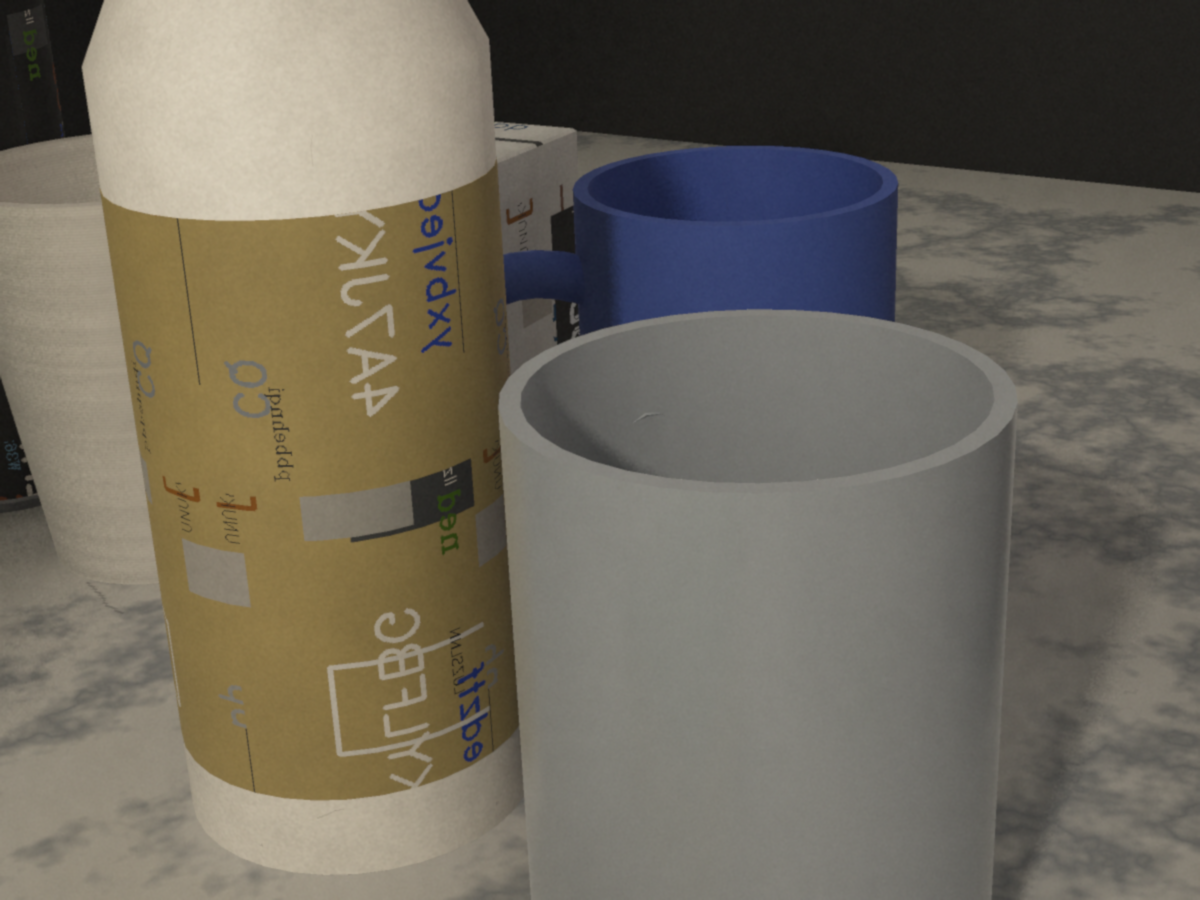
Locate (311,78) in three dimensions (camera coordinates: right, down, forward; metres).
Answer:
(-0.041, -0.053, 0.253)

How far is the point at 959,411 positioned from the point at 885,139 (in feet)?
1.70

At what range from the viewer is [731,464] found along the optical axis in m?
0.28

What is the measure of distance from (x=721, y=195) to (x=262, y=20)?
162mm

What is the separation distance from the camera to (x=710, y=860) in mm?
233

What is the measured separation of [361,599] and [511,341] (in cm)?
21.3

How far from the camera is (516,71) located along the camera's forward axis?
0.85m

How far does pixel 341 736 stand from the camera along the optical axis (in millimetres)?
293

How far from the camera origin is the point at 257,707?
29.3 centimetres

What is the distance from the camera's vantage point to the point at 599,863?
0.24m

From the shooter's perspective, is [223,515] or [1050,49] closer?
[223,515]

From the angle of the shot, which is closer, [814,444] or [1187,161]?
[814,444]

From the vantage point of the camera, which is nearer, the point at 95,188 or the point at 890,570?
the point at 890,570

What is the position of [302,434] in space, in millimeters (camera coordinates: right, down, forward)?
(-46, -2, 272)

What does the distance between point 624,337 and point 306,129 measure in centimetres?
5.6

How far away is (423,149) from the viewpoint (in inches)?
10.43

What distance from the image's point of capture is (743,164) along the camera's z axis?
39.3cm
